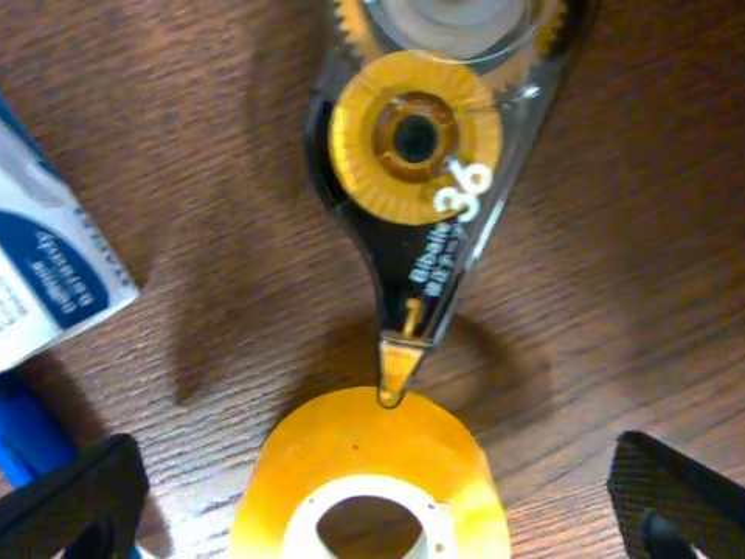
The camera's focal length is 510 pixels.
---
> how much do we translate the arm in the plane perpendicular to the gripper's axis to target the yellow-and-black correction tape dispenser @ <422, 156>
Right: 0.8 cm, then up: 5.4 cm.
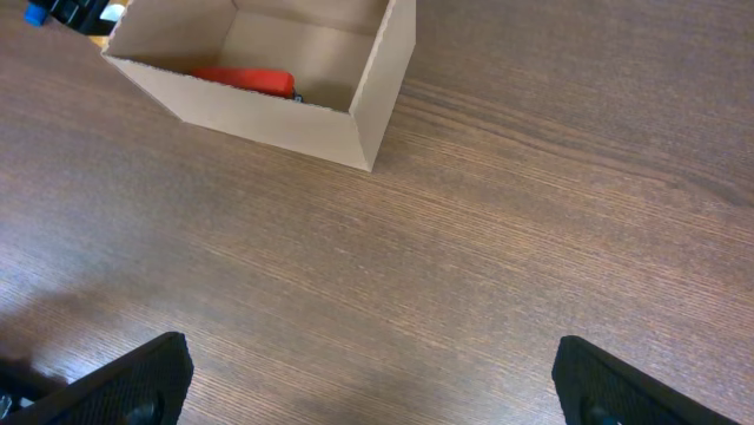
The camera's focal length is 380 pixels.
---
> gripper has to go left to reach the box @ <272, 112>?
Yes.
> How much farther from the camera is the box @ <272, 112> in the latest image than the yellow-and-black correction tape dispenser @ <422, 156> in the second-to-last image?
18.9 cm.
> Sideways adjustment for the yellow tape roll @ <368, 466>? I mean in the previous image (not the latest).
Left: 0.2 cm.
